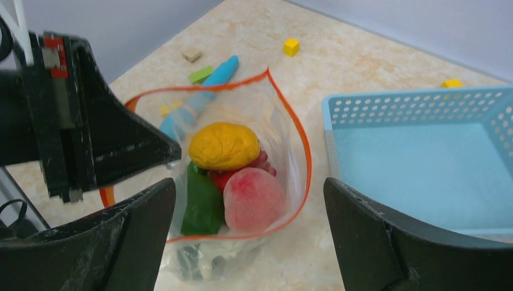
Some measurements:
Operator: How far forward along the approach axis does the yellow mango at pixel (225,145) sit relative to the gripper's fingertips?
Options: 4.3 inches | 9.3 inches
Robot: 4.3 inches
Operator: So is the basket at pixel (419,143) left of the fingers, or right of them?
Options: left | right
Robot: right
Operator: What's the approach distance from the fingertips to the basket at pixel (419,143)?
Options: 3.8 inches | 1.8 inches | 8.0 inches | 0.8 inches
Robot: 8.0 inches
